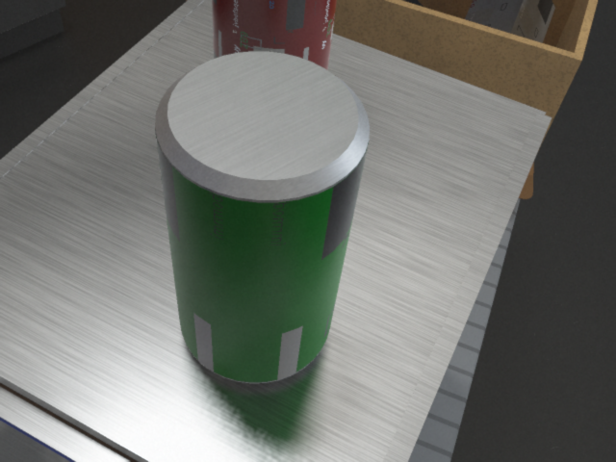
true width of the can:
2.5 inches
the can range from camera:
7.5 inches
